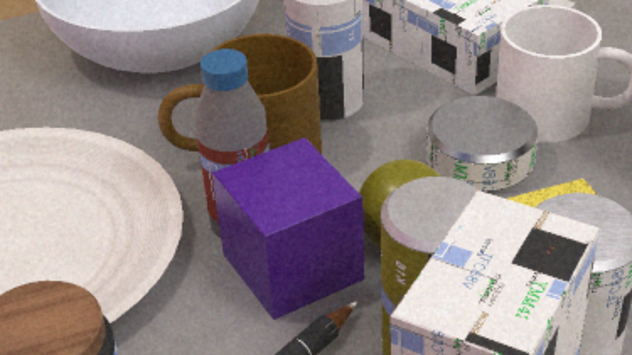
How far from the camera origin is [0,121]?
35.81 inches

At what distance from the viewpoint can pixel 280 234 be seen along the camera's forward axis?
0.677 m

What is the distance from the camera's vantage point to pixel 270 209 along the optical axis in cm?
69.0

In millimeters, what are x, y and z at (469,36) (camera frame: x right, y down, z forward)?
(125, -116, 879)

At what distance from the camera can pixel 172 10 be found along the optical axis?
102.6 centimetres

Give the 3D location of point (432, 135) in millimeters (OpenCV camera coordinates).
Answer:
(88, -32, 815)

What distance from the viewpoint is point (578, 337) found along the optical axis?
56.8 cm

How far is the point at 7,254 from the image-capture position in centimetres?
77.7

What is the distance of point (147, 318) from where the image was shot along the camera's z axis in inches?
28.62

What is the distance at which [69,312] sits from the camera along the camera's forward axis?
1.976ft

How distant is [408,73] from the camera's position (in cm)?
94.0
